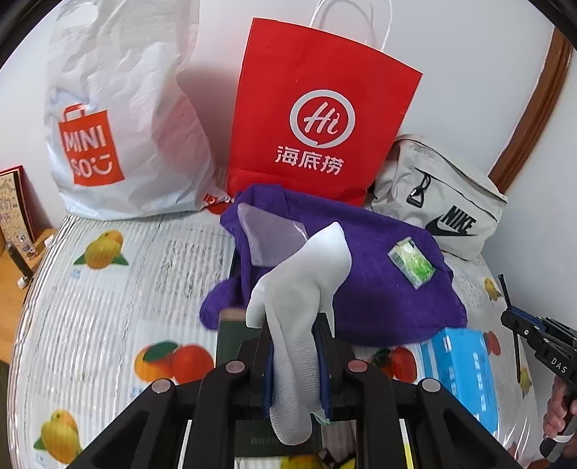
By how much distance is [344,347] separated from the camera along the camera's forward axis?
85mm

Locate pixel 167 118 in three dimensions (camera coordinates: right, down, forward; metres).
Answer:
(-0.125, -0.123, 0.209)

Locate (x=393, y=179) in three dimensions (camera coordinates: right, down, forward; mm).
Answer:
(187, -103, 400)

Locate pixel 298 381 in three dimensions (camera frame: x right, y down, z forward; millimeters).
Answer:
(4, 52, 75)

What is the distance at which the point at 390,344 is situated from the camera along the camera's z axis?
0.256m

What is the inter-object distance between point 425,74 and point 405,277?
0.399 m

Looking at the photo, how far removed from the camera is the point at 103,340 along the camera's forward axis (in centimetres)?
18.1

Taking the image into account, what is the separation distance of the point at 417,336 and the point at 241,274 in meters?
0.226

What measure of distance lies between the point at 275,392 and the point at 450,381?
0.817 ft

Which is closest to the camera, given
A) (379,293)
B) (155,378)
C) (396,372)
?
(155,378)

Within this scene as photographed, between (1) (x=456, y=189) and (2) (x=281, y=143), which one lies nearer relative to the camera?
(2) (x=281, y=143)

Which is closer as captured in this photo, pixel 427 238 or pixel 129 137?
pixel 129 137

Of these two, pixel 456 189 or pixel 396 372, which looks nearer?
pixel 396 372

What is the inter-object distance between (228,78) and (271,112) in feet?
0.448

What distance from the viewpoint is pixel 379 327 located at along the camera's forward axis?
0.237 meters

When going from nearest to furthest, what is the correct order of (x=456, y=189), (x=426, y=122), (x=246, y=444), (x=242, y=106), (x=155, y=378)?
1. (x=246, y=444)
2. (x=155, y=378)
3. (x=242, y=106)
4. (x=456, y=189)
5. (x=426, y=122)

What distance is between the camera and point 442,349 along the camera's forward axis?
0.745ft

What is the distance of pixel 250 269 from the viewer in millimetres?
255

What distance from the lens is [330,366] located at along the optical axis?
0.237ft

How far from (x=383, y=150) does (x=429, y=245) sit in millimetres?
191

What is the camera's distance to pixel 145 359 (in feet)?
0.608

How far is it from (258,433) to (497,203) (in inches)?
23.68

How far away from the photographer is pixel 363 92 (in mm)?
261
